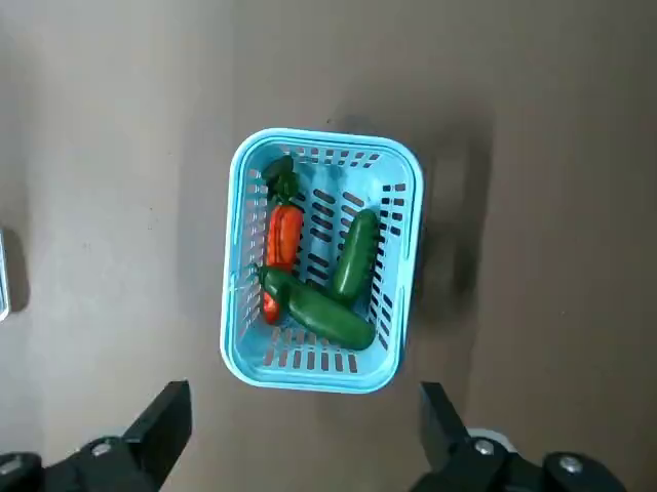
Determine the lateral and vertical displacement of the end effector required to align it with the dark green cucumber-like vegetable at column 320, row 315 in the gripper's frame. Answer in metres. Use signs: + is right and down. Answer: -0.004, 0.070
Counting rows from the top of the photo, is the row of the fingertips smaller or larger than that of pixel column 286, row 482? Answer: smaller
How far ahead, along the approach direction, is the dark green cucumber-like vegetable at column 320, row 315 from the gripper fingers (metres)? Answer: 0.338
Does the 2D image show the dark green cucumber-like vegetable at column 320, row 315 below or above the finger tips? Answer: above
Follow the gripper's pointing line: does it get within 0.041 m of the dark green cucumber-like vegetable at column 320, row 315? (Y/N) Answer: N
